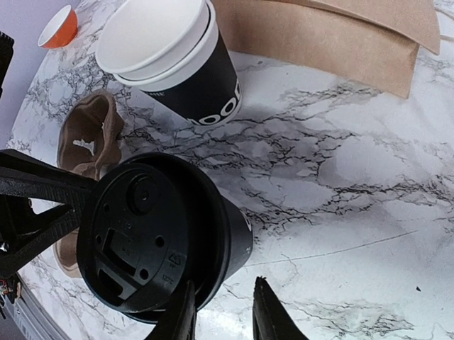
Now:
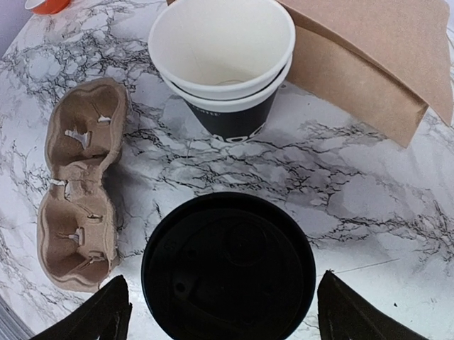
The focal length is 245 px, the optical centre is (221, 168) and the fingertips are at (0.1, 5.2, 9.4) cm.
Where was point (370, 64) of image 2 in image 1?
[338, 14]
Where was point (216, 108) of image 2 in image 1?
[156, 85]
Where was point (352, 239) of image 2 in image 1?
[352, 211]
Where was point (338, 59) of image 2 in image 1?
[304, 20]
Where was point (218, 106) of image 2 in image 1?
[155, 82]
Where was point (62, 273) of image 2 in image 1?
[71, 263]
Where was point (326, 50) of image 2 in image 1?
[290, 14]
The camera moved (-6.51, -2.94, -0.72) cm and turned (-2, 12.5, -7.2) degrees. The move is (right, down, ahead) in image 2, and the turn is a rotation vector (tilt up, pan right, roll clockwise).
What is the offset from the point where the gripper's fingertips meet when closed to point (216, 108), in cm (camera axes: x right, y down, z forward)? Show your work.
In image 1: (156, 85)
Lens distortion: small
Without the rotation = (156, 85) rotated by (2, -12.5, 7.2) degrees = (106, 56)
Parallax in x = 106 - 216 = -110 px
Pixels from centre = 106 - 221 = -115 px
Depth = (focal length * move right - pixels from centre * move ahead) / parallax = (245 * (-6.51) - (-115) * (-0.72)) / (-110) = (-1594.95 - 82.8) / (-110) = -1677.75 / (-110) = 15.3 cm
Right of the camera = (x - centre x) * depth / focal length = (216 - 221) * 15.3 / 245 = -0.3 cm
Down from the camera = (y - centre y) * depth / focal length = (108 - 168) * 15.3 / 245 = -3.7 cm
Offset = (right, down, depth) - fingertips = (-0.3, -3.7, 15.3) - (0.1, 5.2, 9.4) = (-0.4, -8.9, 5.9) cm
Between the fingers? no
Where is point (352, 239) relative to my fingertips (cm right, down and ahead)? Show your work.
In image 1: (352, 211)
Lens distortion: too large to triangulate
Depth by eye ~ 20.7 cm
Right of the camera ~ 12.7 cm
Down from the camera ~ 6.9 cm
Offset = (right, down, depth) - fingertips = (12.7, 6.9, 20.7) - (0.1, 5.2, 9.4) = (12.6, 1.7, 11.3) cm
Between the fingers? no
